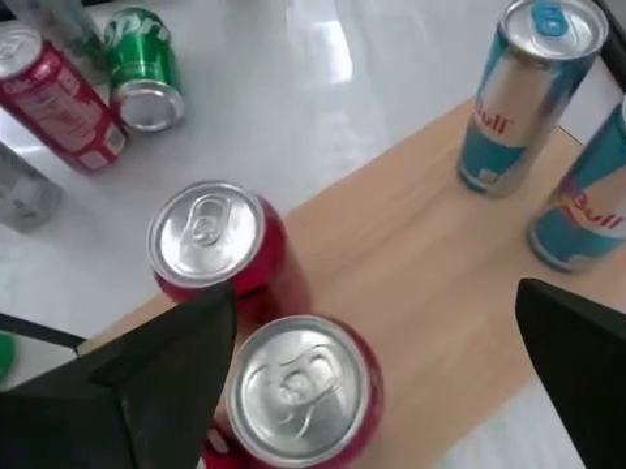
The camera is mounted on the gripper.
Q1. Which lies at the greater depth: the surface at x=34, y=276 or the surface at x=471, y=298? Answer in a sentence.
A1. Between the surface at x=34, y=276 and the surface at x=471, y=298, the object deeper in the scene is the surface at x=34, y=276.

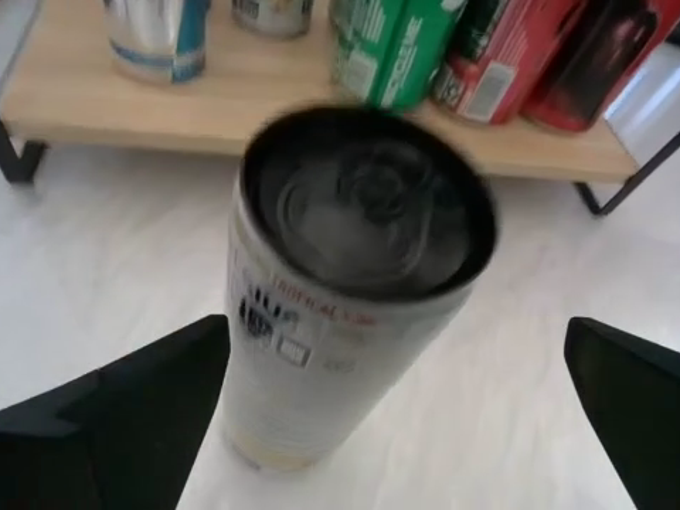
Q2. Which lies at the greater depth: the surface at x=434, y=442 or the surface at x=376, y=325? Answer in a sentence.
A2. Between the surface at x=434, y=442 and the surface at x=376, y=325, the object deeper in the scene is the surface at x=434, y=442.

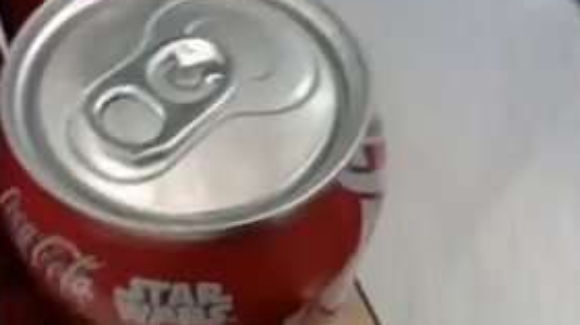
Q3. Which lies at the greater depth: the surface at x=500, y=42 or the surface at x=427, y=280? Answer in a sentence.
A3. Between the surface at x=500, y=42 and the surface at x=427, y=280, the object deeper in the scene is the surface at x=500, y=42.

